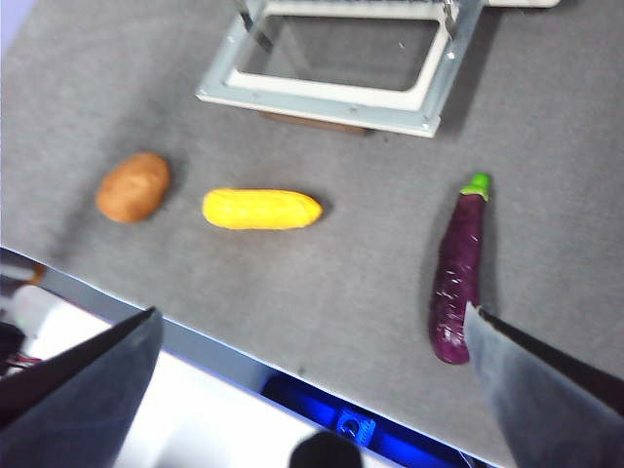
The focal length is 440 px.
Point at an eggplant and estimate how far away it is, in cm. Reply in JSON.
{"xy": [458, 269], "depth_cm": 35.6}
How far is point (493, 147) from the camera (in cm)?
41.3
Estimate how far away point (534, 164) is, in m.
0.394
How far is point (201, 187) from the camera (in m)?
0.528
